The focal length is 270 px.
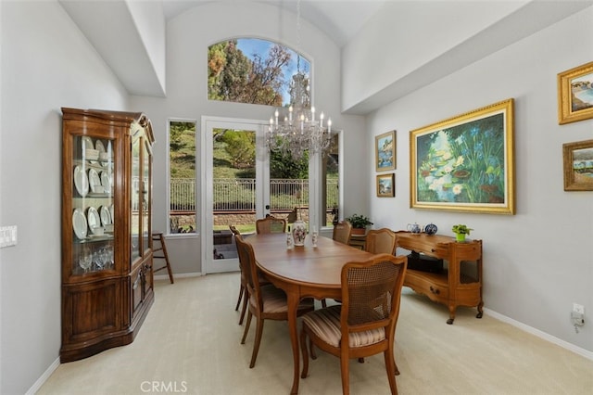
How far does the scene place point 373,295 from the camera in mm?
1615

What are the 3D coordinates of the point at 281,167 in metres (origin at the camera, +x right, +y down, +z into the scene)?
(-0.28, -0.54, 4.91)

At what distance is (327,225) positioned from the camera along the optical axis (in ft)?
17.5

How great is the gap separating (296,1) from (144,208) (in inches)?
161

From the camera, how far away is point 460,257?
112 inches

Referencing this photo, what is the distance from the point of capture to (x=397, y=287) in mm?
1691

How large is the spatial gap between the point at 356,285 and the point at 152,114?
415 cm

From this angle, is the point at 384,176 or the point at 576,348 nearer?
the point at 576,348

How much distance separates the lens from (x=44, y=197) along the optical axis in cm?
195

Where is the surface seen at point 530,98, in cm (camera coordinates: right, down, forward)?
(225, -95, 262)

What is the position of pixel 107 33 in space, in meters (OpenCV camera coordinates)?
(-1.73, -1.50, 2.49)

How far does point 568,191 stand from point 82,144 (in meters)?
4.16

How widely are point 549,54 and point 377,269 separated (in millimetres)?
2668

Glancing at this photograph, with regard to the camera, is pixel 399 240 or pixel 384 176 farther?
pixel 384 176

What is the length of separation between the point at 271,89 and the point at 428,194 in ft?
10.6

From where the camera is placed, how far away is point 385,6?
156 inches

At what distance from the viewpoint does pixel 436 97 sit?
3670mm

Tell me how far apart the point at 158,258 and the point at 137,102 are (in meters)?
2.41

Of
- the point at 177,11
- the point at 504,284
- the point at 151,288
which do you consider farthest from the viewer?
the point at 177,11

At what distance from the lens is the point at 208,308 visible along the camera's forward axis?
3164 millimetres

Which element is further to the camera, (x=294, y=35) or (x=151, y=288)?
(x=294, y=35)

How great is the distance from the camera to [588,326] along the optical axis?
220 centimetres

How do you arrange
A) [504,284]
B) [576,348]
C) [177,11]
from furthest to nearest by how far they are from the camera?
[177,11]
[504,284]
[576,348]
